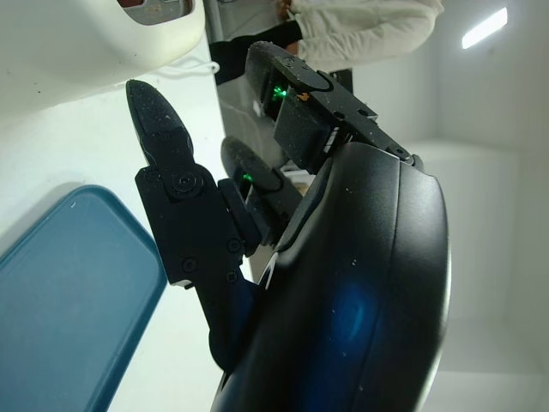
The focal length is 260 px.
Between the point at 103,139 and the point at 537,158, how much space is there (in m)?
3.830

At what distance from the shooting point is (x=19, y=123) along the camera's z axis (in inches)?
7.74

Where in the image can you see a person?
[359, 26]

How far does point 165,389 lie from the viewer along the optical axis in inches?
13.26

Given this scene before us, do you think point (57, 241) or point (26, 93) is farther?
point (57, 241)

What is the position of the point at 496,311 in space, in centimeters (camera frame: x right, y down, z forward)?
(319.6, 151.3, 348.6)

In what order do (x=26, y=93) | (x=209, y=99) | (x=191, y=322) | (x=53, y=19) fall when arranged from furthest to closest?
(x=209, y=99) > (x=191, y=322) > (x=26, y=93) > (x=53, y=19)

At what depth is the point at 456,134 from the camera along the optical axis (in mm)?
3389

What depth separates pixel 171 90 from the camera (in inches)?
15.39

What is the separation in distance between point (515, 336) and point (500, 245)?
132.6 cm

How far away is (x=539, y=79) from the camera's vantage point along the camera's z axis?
93.62 inches

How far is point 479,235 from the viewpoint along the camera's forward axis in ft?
10.636

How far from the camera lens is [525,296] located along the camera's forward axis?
10.106 feet

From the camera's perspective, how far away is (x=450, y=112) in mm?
3376

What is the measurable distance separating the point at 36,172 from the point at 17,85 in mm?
115

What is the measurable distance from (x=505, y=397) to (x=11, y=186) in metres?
5.029

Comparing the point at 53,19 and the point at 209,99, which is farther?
the point at 209,99

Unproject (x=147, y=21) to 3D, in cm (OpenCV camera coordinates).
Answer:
(-5.7, -8.8, 12.4)
